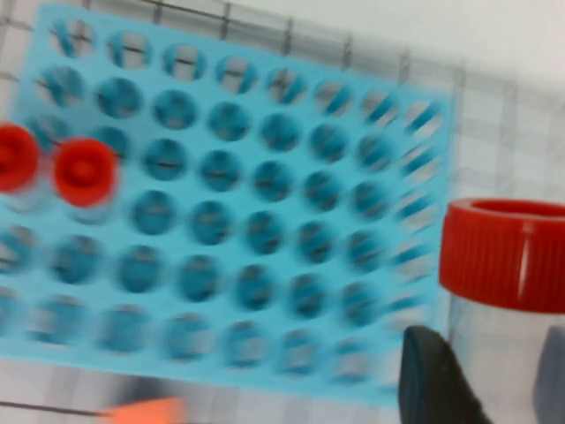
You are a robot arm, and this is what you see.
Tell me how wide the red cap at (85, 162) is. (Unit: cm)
About 2.7 cm.
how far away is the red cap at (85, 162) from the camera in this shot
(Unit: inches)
About 9.7 in.
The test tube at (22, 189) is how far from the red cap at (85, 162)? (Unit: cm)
About 2.9 cm.
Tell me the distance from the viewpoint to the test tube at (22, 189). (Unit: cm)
About 23.9 cm.
